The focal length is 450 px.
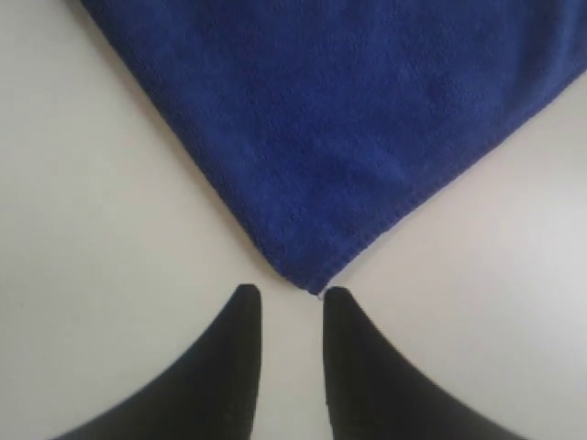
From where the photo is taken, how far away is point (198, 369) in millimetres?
77

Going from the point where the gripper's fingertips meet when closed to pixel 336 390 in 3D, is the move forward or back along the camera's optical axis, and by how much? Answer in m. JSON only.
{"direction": "back", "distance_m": 0.025}

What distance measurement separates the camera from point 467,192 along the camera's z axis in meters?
0.222

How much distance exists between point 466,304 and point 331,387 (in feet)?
0.461

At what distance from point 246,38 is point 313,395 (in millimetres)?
162

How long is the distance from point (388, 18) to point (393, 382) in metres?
0.179

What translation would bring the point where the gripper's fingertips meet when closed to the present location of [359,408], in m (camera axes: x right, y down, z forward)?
(0.011, 0.000, -0.050)

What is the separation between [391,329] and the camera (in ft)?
0.695

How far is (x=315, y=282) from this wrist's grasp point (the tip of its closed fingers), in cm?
7.6

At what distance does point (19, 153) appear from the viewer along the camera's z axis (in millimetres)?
186

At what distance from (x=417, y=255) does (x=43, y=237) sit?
0.540 ft

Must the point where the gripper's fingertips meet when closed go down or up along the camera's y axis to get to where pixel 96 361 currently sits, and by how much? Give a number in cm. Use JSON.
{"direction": "down", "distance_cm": 3.5}

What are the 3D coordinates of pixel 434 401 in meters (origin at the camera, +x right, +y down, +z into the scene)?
(0.021, 0.030, 0.069)

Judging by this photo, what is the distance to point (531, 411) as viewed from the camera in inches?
8.73

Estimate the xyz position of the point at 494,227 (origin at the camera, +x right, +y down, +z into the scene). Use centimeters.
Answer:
(9.9, 1.3, 22.3)

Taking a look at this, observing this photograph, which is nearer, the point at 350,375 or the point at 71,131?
the point at 350,375

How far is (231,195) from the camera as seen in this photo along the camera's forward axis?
0.194 metres

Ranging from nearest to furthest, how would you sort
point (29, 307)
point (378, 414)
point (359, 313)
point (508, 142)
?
point (378, 414), point (359, 313), point (29, 307), point (508, 142)

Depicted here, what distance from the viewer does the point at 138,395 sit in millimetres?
69

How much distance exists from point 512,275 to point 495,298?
14mm

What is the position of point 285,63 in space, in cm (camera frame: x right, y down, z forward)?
(-0.3, -6.2, 20.3)

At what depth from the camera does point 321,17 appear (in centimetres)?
20.7

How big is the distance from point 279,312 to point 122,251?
0.073m

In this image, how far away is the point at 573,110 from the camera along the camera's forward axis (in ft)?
0.768

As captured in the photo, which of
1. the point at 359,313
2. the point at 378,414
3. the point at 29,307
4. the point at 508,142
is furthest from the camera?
the point at 508,142

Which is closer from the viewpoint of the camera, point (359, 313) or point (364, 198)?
point (359, 313)
